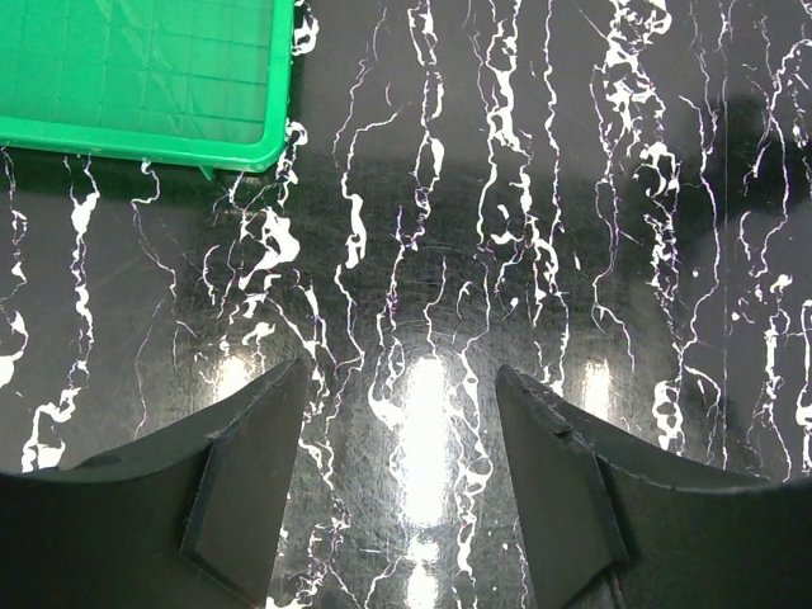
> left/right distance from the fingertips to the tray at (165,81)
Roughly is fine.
Maybe 6 inches to the left.
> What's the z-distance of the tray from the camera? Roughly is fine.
I'd say 13 inches.
